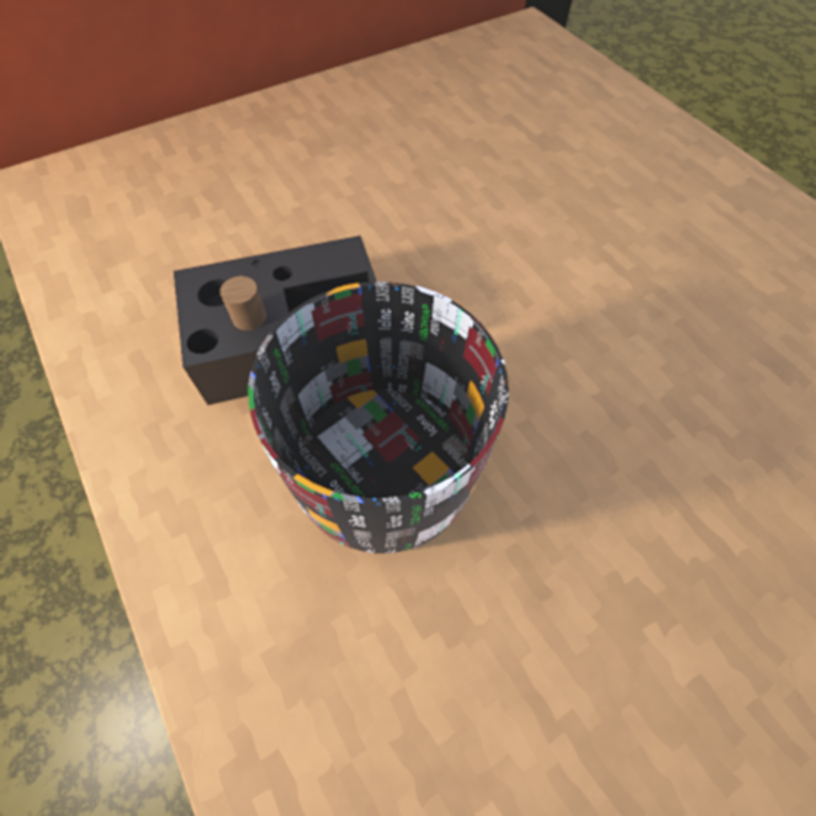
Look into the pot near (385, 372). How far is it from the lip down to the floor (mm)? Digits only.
154
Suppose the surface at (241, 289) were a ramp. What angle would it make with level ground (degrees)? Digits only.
0
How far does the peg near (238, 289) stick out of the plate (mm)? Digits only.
39
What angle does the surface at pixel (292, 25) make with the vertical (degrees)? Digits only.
0
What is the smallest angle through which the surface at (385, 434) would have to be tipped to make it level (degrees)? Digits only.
0
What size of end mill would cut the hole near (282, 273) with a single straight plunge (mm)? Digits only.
21
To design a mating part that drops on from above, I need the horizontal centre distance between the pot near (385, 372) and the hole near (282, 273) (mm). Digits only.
213
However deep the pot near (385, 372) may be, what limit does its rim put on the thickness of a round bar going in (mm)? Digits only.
181
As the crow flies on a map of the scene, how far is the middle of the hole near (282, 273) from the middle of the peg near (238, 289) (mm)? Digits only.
64
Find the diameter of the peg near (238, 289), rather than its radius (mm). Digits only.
33
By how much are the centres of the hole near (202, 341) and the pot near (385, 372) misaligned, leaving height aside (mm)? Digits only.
198
